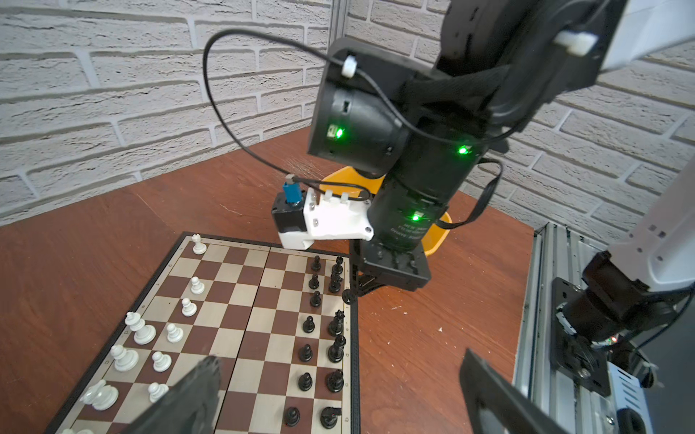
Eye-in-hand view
(1) If only the black pawn near (305,380) can move, must it move right to line up with the gripper?
a) Yes
b) No
Solution: a)
(2) Which way do you shift the gripper sideways to widen the gap between it and the board near (254,308)?
a) left
b) right
Solution: b)
(3) Relative to where the black pawn near (305,380) is in the frame, is the board near (254,308) up or down?
a) up
b) down
Solution: a)
